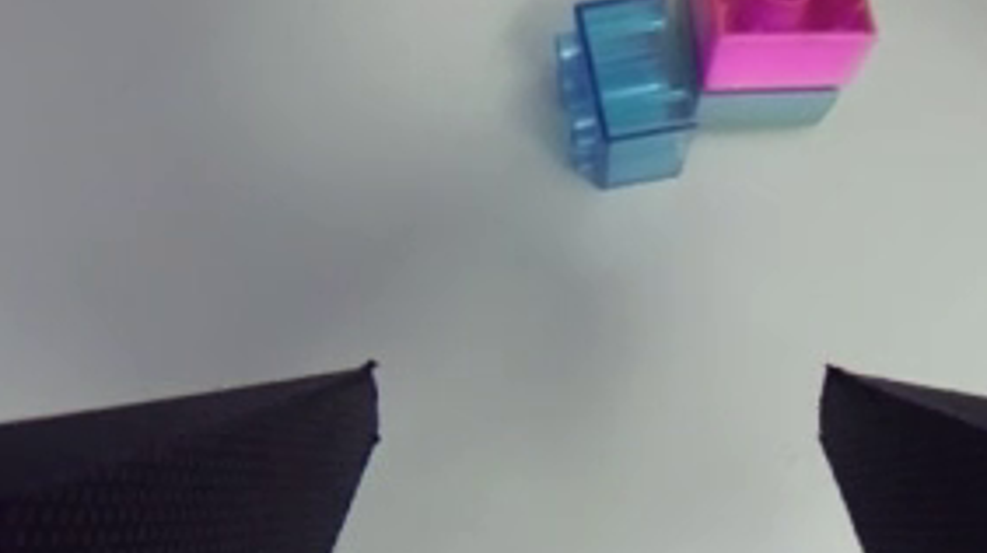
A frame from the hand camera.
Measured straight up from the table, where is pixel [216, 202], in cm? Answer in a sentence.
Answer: Measured up from the table, pixel [216, 202] is at 0.0 cm.
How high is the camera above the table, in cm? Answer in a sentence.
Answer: The camera is 17.4 cm above the table.
